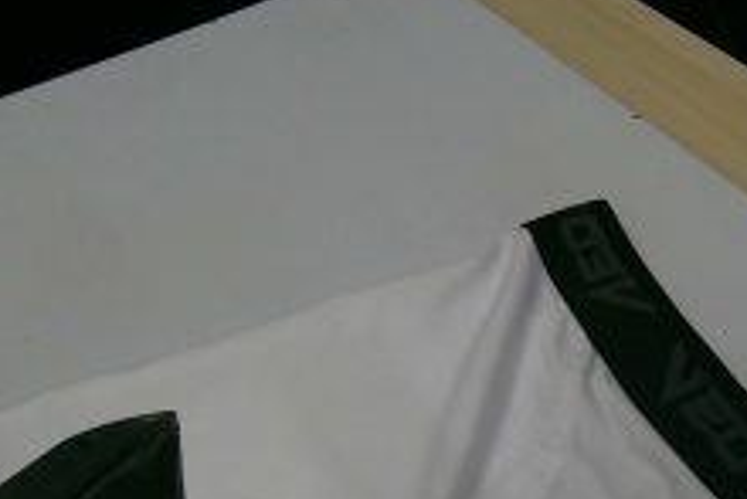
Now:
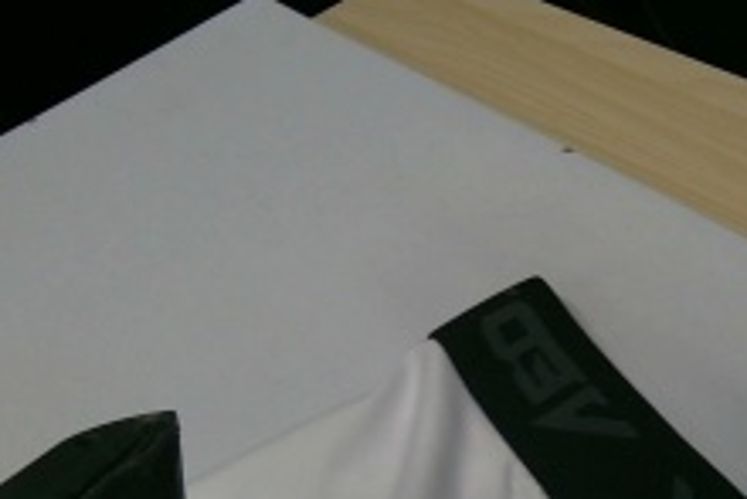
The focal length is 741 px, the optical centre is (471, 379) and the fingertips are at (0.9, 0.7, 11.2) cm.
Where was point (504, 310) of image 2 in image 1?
[576, 217]
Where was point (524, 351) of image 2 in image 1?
[587, 247]
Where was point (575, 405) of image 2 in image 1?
[616, 287]
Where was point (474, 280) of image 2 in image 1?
[547, 196]
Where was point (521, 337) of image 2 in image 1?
[586, 237]
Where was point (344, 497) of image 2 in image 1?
[449, 320]
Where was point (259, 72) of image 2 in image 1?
[401, 14]
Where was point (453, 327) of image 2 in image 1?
[540, 222]
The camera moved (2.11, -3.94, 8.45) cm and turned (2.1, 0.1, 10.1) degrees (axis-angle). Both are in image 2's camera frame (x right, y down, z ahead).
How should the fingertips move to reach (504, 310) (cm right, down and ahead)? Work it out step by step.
Match in image 1: (576, 217)
Lens distortion: small
Without the rotation = (576, 217) rotated by (-2.1, -0.1, -10.1) degrees = (546, 230)
Disparity in y = 230 - 310 = -80 px
Pixels from centre = 230 - 379 = -149 px
Depth = (focal length * move down - pixels from centre * move ahead) / disparity = (741 * (-3.94) - (-149) * 8.45) / (-80) = (-2919.54 - (-1259.05)) / (-80) = -1660.49 / (-80) = 20.8 cm
Right of the camera = (x - centre x) * depth / focal length = (504 - 471) * 20.8 / 741 = 0.9 cm
Down from the camera = (y - centre y) * depth / focal length = (310 - 379) * 20.8 / 741 = -1.9 cm
From the fingertips = (right, down, depth) - fingertips = (0.9, -1.9, 20.8) - (0.9, 0.7, 11.2) = (0.0, -2.6, 9.6) cm
Between the fingers? no
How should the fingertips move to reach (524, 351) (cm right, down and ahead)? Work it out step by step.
Match in image 1: (587, 247)
Lens distortion: small
Without the rotation = (587, 247) rotated by (-2.1, -0.1, -10.1) degrees = (563, 257)
Disparity in y = 257 - 351 = -94 px
Pixels from centre = 257 - 379 = -122 px
Depth = (focal length * move down - pixels from centre * move ahead) / disparity = (741 * (-3.94) - (-122) * 8.45) / (-94) = (-2919.54 - (-1030.9)) / (-94) = -1888.64 / (-94) = 20.1 cm
Right of the camera = (x - centre x) * depth / focal length = (524 - 471) * 20.1 / 741 = 1.4 cm
Down from the camera = (y - centre y) * depth / focal length = (351 - 379) * 20.1 / 741 = -0.8 cm
From the fingertips = (right, down, depth) - fingertips = (1.4, -0.8, 20.1) - (0.9, 0.7, 11.2) = (0.5, -1.5, 8.9) cm
Between the fingers? no
